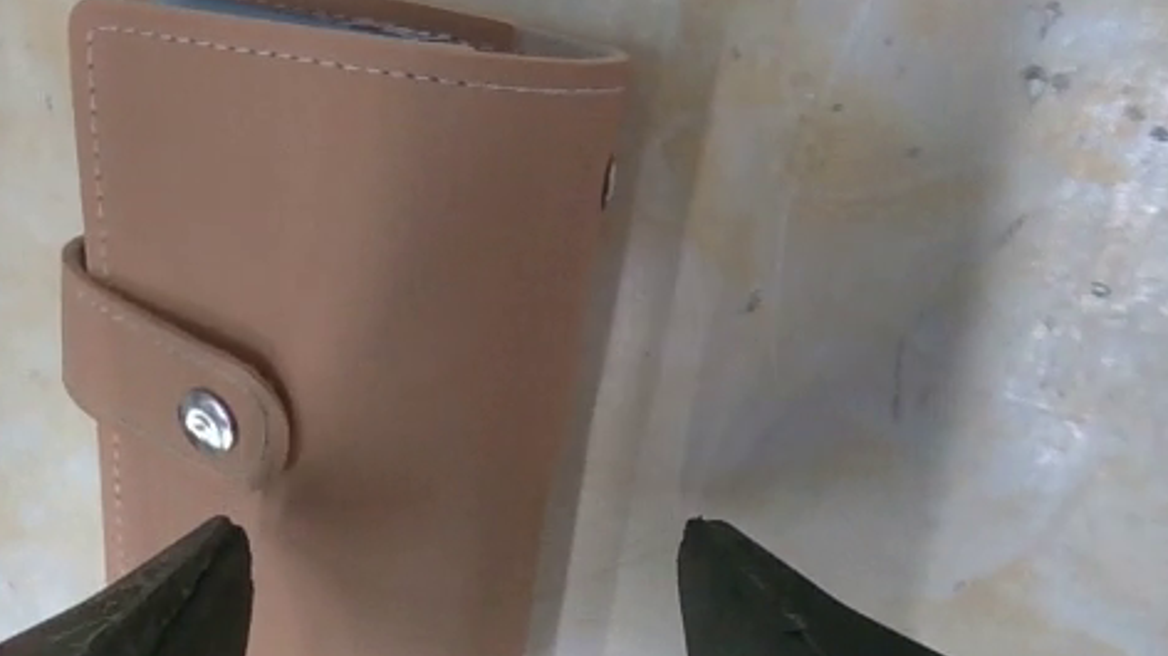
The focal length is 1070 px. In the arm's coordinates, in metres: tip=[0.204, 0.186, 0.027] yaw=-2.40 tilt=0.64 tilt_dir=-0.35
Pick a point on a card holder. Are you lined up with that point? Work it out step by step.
Card holder: at (347, 159)
Where the gripper would land if lowered vertically: (469, 535)
Offset right in the image ≈ -0.013 m
Offset up in the image ≈ 0.053 m
Image right, in the arm's axes = (cos(yaw), sin(yaw)) = (cos(-2.40), sin(-2.40)) = (-0.737, -0.675)
Image up, in the arm's axes = (-sin(yaw), cos(yaw)) = (0.675, -0.737)
Move = offset right × image right + offset up × image up = -0.013 × (-0.737, -0.675) + 0.053 × (0.675, -0.737) = (0.045, -0.030) m
Target = tip + move = (0.204, 0.186) + (0.045, -0.030) = (0.249, 0.156) m
Length of the move = √(0.045² + (-0.030)²) = 0.054 m
Lined up (within 0.02 m)? 0.054 ≥ 0.02, so no
